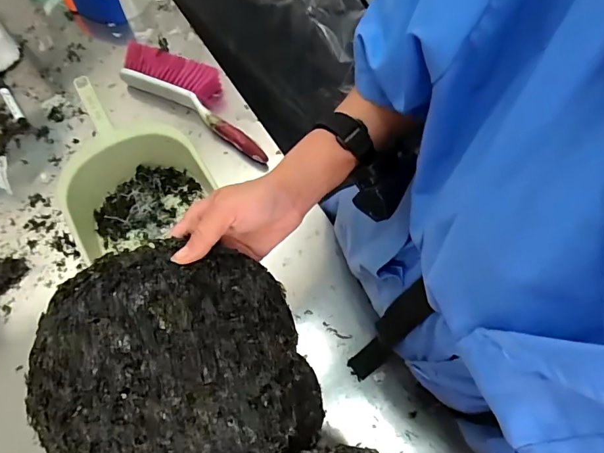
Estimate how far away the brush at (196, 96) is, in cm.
73.1
